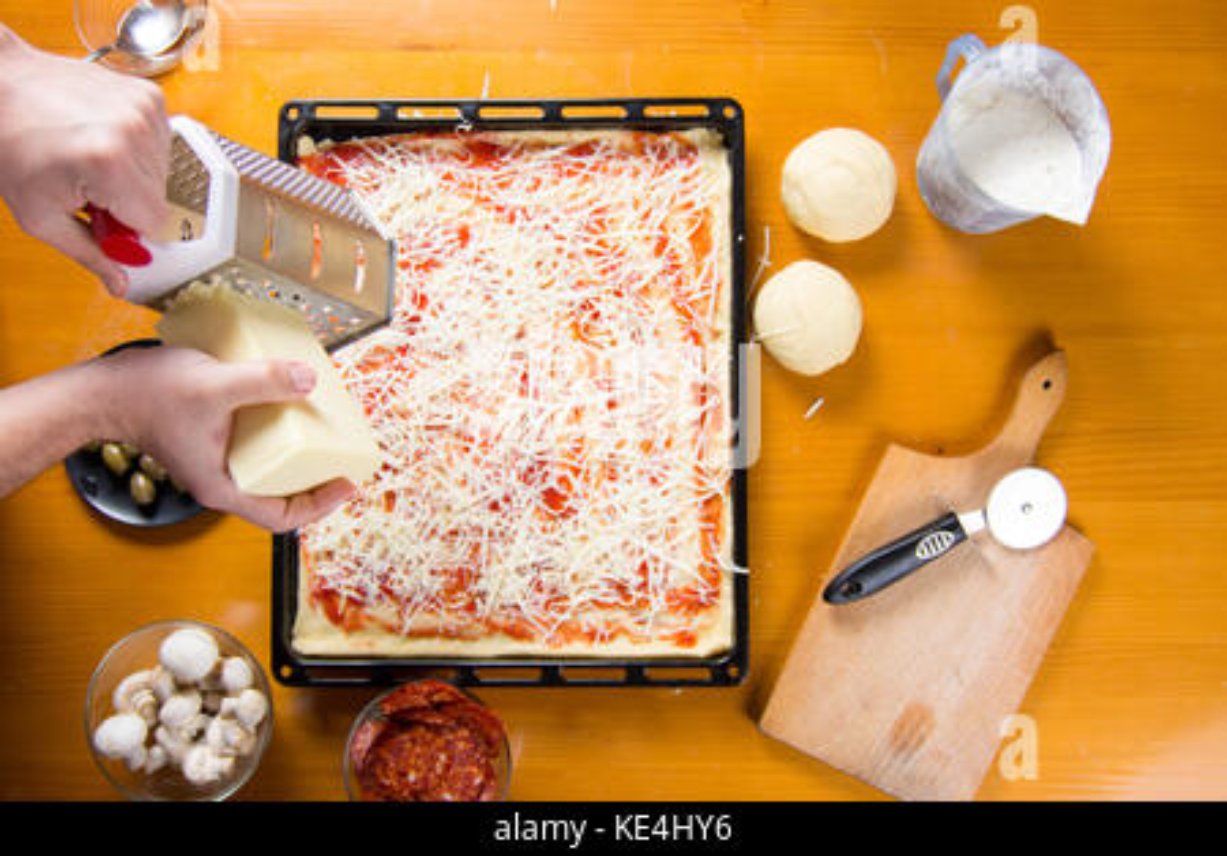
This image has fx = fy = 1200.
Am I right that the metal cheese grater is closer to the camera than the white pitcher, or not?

Yes

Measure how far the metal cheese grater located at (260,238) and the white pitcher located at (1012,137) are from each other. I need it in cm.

Approximately 56.6 cm

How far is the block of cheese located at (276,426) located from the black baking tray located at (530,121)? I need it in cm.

Approximately 34.2 cm

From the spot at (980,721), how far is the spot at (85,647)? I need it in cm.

Approximately 72.2 cm

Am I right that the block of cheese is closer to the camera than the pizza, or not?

Yes

